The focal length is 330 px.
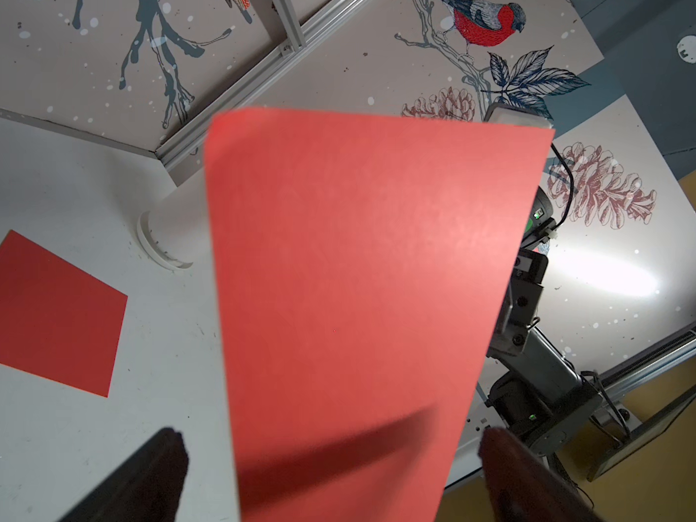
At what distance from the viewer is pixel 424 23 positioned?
75.6 cm

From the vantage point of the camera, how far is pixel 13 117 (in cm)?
45.9

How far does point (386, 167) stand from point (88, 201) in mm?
587

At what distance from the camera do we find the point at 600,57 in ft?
2.419

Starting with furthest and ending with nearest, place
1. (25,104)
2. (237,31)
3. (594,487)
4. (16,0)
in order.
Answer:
(594,487) > (237,31) > (25,104) > (16,0)

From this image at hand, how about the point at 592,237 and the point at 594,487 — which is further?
the point at 594,487

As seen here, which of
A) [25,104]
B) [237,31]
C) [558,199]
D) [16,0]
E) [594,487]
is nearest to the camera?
[16,0]

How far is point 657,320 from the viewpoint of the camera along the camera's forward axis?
2.617 ft

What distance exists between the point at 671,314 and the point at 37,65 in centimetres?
129.7

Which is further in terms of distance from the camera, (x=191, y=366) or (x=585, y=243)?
(x=585, y=243)

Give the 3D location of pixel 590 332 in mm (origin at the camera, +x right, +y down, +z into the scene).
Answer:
(571, 157, 812)

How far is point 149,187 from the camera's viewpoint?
26.00 inches

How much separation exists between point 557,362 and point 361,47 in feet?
2.369

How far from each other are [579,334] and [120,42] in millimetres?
1092

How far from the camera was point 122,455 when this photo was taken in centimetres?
33.6

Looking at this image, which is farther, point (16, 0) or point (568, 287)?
point (568, 287)

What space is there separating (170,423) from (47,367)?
150 millimetres

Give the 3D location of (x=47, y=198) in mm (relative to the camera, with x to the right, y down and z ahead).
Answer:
(-398, -77, 419)

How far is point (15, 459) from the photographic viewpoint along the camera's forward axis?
259 mm

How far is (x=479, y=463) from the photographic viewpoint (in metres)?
0.636

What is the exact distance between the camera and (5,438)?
0.260 metres

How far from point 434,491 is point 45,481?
33.6 centimetres

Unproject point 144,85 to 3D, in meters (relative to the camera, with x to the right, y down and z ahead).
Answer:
(-0.405, -0.327, 0.634)
